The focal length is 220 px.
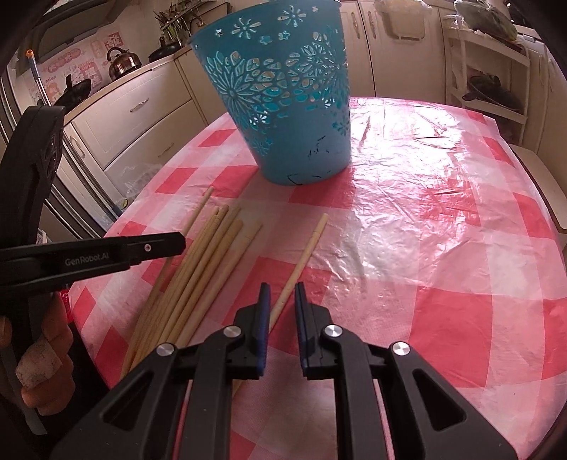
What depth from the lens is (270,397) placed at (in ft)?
0.304

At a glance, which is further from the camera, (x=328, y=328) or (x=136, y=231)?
(x=136, y=231)

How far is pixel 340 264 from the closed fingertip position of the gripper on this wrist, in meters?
0.041

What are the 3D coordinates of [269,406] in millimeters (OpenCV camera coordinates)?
(-8, 89, 89)

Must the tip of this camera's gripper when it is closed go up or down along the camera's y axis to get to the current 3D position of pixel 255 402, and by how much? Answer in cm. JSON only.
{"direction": "down", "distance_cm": 5.3}

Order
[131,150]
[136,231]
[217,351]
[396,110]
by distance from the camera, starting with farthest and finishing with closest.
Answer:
[131,150], [396,110], [136,231], [217,351]

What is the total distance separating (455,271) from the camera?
104 mm

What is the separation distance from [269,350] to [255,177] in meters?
0.173

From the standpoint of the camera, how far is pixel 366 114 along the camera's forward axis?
26.3cm

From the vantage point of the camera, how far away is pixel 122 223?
0.252 meters

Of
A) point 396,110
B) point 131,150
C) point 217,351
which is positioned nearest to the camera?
point 217,351

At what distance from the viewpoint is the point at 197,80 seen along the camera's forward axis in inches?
41.00

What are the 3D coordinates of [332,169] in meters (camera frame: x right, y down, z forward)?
(0.045, -0.062, 0.189)

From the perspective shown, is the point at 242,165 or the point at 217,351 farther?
the point at 242,165

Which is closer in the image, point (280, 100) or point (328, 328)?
point (328, 328)

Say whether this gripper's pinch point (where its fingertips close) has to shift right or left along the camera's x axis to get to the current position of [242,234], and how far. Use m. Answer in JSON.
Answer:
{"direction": "left", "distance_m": 0.034}

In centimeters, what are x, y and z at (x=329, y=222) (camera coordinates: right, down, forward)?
(3.4, -1.1, 16.1)

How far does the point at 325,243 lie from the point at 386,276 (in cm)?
4.9

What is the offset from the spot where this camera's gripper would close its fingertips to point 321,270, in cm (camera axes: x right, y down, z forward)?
(2.3, -1.5, 0.8)

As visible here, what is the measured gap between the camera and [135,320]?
145 mm

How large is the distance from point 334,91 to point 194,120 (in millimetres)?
1429

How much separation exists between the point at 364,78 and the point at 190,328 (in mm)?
1142

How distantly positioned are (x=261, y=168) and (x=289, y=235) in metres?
0.085

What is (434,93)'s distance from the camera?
67.3 centimetres

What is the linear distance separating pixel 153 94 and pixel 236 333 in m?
1.398

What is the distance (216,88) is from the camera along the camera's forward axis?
5.64 inches

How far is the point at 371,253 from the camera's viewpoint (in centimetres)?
13.3
